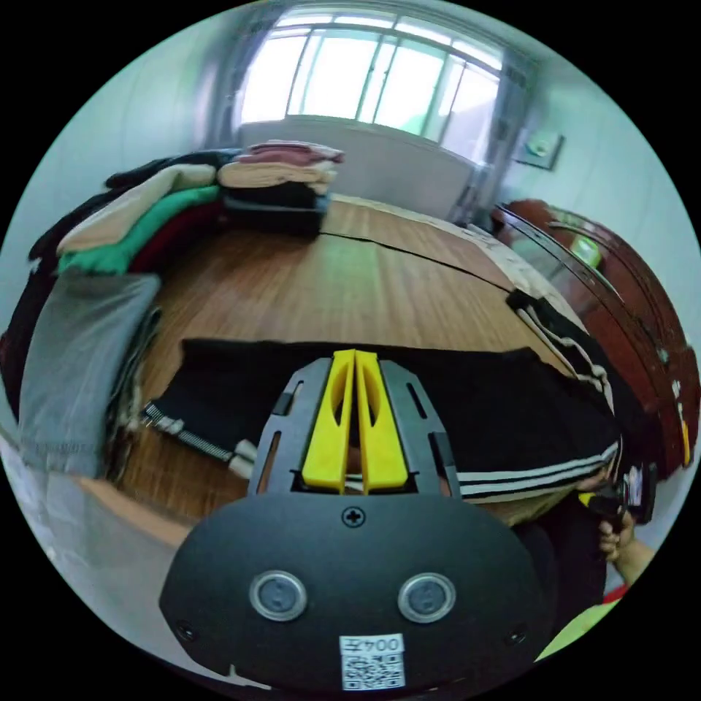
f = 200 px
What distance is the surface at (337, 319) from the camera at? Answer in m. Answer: 0.387 m
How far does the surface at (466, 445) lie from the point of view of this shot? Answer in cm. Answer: 25.3 cm
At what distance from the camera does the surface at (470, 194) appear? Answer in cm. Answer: 165.4 cm
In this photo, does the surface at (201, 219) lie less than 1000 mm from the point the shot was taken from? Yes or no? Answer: yes
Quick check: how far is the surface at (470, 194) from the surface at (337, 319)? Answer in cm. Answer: 254.1 cm
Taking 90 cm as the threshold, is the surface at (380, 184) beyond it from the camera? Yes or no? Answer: yes
